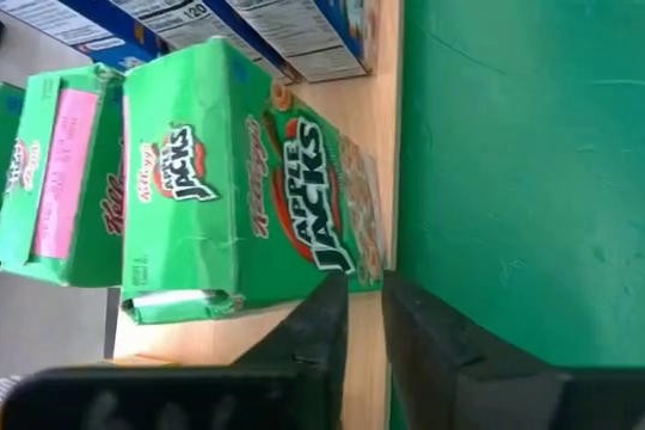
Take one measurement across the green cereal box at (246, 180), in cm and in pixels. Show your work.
True span: about 6.9 cm
Edge pixels: (238, 52), (254, 308)
Span in pixels = sqrt((254 - 238)^2 + (308 - 52)^2) = 256 px
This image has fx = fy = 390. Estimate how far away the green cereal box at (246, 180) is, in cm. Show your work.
Distance = focal length * true span / span in pixels = 390 * 6.9 / 256 = 10.5 cm
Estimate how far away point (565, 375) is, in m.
0.035
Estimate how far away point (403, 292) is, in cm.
8.9
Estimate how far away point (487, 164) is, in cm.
22.8
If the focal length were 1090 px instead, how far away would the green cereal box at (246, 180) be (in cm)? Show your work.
Distance = focal length * true span / span in pixels = 1090 * 6.9 / 256 = 29.4 cm
